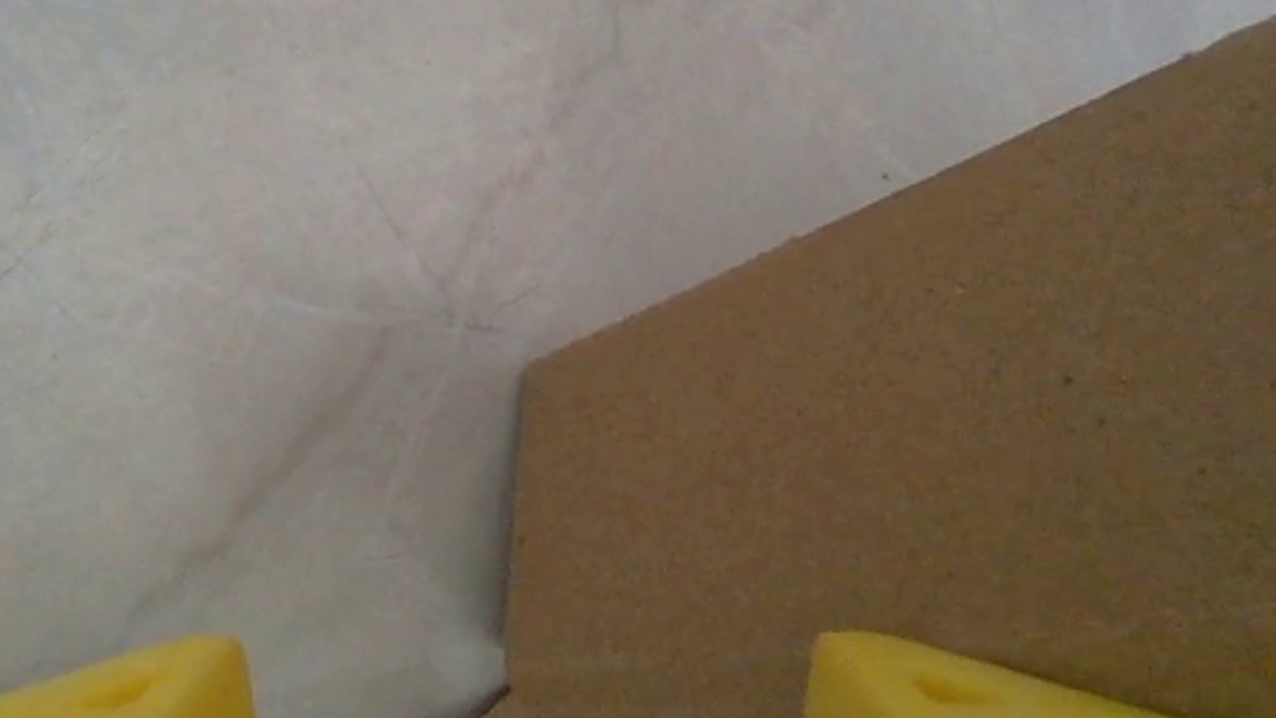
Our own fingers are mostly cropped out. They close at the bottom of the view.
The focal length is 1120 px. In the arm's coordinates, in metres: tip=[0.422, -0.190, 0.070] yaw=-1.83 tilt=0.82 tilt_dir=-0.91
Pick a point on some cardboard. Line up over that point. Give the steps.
Cardboard: pixel (1081, 412)
Where the gripper would land: (306, 627)
Error right in the picture ≈ 0.025 m
Error up in the picture ≈ 0.021 m
Picture right, in the arm's axes = (cos(yaw), sin(yaw)) = (cos(-1.83), sin(-1.83)) = (-0.256, -0.967)
Picture up, in the arm's axes = (-sin(yaw), cos(yaw)) = (0.967, -0.256)
Move = error right · picture right + error up · picture up = 0.025 · (-0.256, -0.967) + 0.021 · (0.967, -0.256) = (0.014, -0.030) m
New position = tip + move = (0.422, -0.190) + (0.014, -0.030) = (0.436, -0.220) m
Length of the move = √(0.014² + (-0.030)²) = 0.033 m
Lined up already (within 0.02 m)? 0.033 ≥ 0.02, so no
